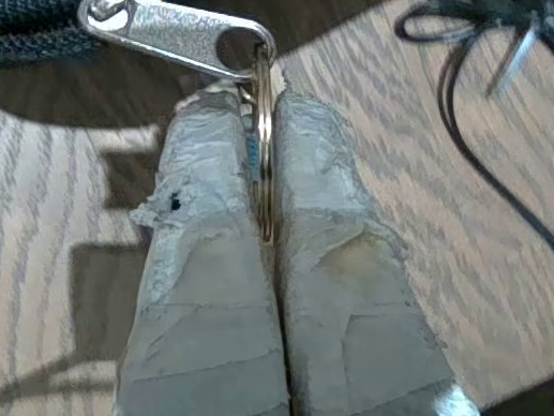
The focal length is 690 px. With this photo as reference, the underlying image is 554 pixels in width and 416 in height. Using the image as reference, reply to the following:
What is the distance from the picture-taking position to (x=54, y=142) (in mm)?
264

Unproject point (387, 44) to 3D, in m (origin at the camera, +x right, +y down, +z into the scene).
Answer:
(0.044, -0.068, 0.286)

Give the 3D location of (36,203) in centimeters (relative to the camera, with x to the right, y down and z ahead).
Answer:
(-9.7, -0.2, 26.8)

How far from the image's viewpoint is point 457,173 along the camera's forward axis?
30.2 cm

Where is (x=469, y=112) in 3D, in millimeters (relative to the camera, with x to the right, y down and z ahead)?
(80, -41, 298)

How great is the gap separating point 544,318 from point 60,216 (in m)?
0.216

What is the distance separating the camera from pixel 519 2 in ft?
0.943

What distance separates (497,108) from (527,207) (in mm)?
46

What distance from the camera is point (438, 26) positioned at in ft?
0.946

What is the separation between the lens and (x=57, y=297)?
0.278m

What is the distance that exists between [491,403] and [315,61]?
0.173 m

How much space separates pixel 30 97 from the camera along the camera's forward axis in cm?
25.8

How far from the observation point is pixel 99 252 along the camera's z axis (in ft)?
0.909

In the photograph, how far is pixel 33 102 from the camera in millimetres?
259

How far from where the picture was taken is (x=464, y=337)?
320 mm

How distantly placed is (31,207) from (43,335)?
5.4 cm
